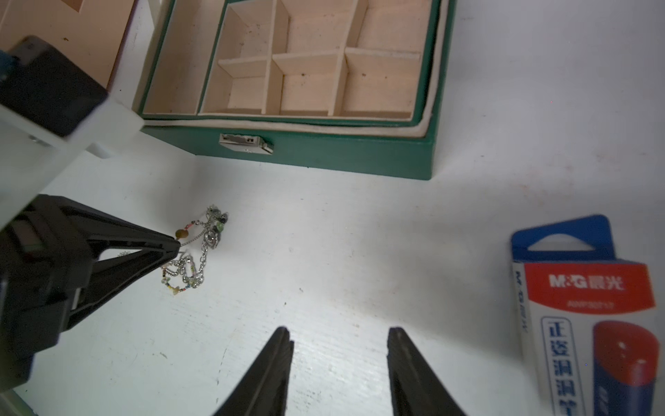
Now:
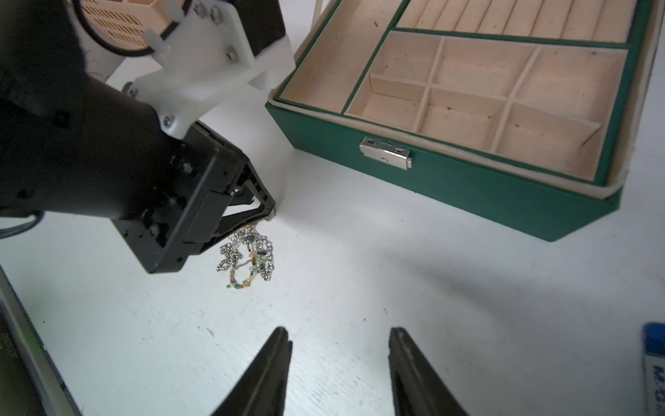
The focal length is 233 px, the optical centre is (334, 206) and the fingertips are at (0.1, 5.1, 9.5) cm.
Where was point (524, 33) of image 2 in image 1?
out of view
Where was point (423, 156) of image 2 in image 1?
[275, 138]
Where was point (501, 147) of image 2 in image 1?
[347, 105]
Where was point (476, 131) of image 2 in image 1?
[328, 92]
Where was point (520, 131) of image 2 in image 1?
[366, 80]
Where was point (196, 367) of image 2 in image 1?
[159, 389]
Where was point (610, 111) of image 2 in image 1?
[424, 38]
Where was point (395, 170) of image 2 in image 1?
[265, 155]
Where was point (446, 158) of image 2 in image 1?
[290, 134]
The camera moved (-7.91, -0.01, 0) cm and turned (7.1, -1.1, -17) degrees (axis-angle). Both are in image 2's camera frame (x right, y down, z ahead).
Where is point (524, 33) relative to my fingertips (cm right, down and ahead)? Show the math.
In image 1: out of view, so can't triangulate
Estimated depth ≈ 15.8 cm
Right of the camera ≈ 12.9 cm
Down from the camera ≈ -11.0 cm
Offset = (right, down, depth) - fingertips = (12.9, -11.0, 15.8) - (0.1, 5.1, 9.5) = (12.8, -16.1, 6.3) cm
Between the fingers? no
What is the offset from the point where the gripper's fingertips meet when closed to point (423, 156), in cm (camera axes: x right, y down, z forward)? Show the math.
In image 1: (275, 138)
Lens distortion: small
Corrected for the turn = (275, 138) rotated by (-7.1, 1.1, 17) degrees = (299, 155)
Parallax in x = 299 - 423 = -124 px
Pixels from centre = 299 - 334 = -35 px
Depth = (focal length · move right - pixels from centre · move ahead) / parallax = (233 · (-7.91) - (-35) · 0) / (-124) = (-1843.03 - 0) / (-124) = -1843.03 / (-124) = 14.9 cm
Right of the camera ≈ 5.6 cm
Down from the camera ≈ -2.9 cm
Offset = (right, down, depth) - fingertips = (5.6, -2.9, 14.9) - (0.1, 5.1, 9.5) = (5.5, -8.0, 5.4) cm
Between the fingers? no
